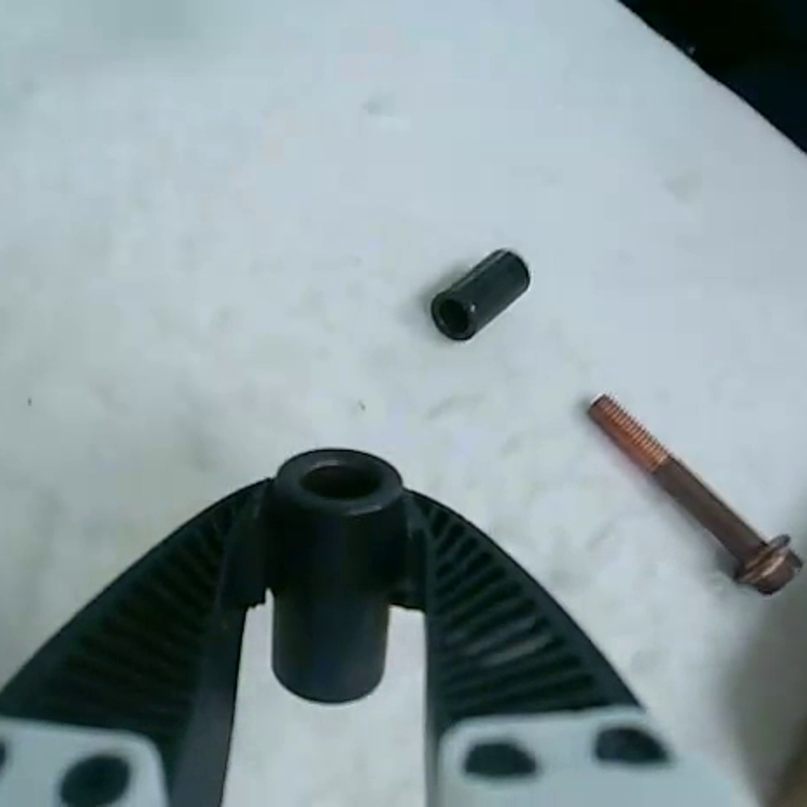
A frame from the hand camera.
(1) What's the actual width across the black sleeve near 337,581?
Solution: 0.022 meters.
